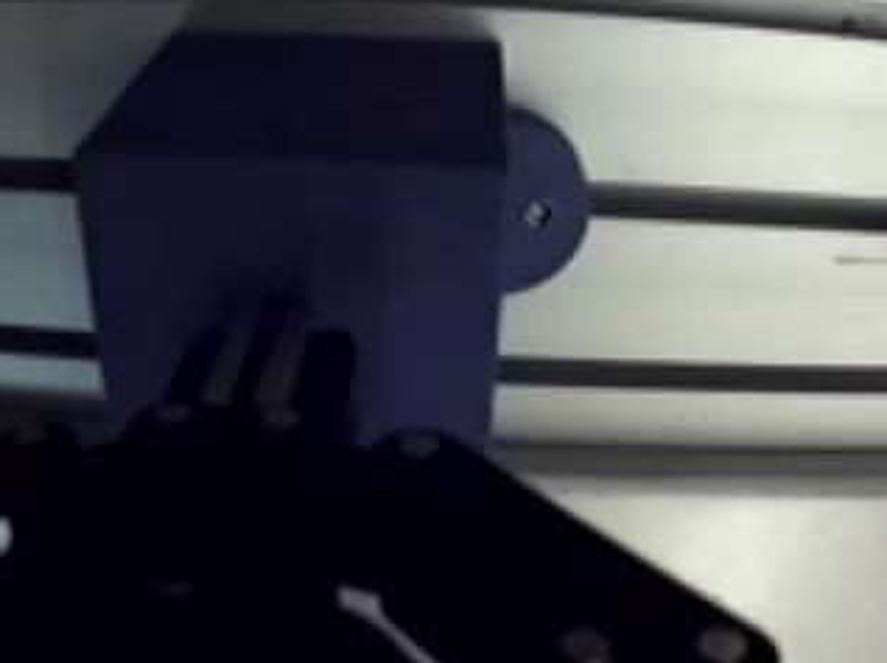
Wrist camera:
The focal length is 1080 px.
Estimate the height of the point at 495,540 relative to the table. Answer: The point at 495,540 is 14.3 centimeters above the table.
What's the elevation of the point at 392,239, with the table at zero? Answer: Measured up from the table, the point at 392,239 is at 7.0 centimeters.
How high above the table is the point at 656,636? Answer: The point at 656,636 is 15.9 centimeters above the table.
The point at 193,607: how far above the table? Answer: Relative to the table, the height of the point at 193,607 is 15.8 centimeters.
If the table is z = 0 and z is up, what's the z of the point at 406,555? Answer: The point at 406,555 is 13.6 centimeters above the table.
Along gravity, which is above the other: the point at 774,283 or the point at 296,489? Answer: Of the point at 774,283 and the point at 296,489, the point at 296,489 is higher.
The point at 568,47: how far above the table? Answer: The point at 568,47 is 0.0 centimeters above the table.
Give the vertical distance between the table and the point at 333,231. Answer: Measured up from the table, the point at 333,231 is at 7.0 centimeters.
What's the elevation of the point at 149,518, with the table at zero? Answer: Measured up from the table, the point at 149,518 is at 14.4 centimeters.
